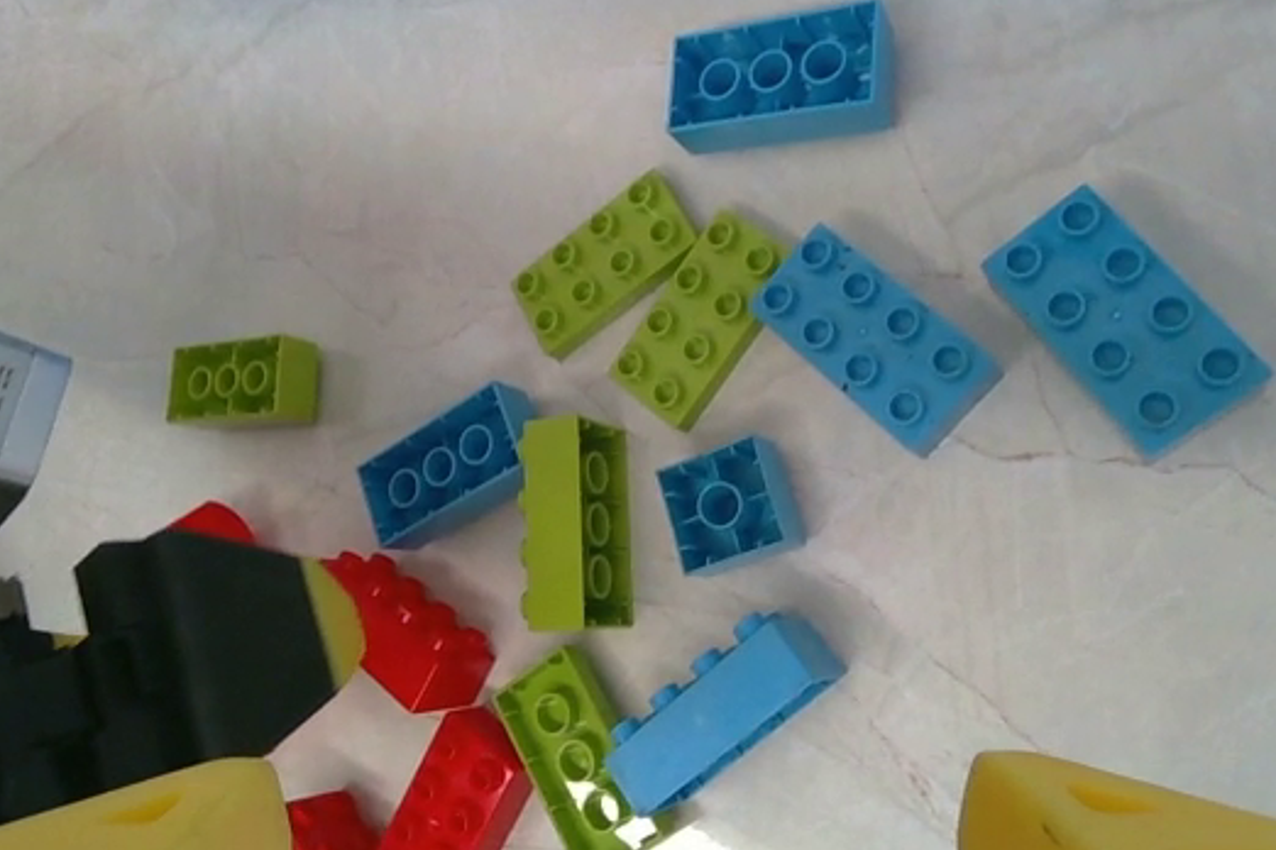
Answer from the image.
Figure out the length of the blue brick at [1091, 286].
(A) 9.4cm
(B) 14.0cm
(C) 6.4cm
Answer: C
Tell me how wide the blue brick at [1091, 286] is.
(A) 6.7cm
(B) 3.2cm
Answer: B
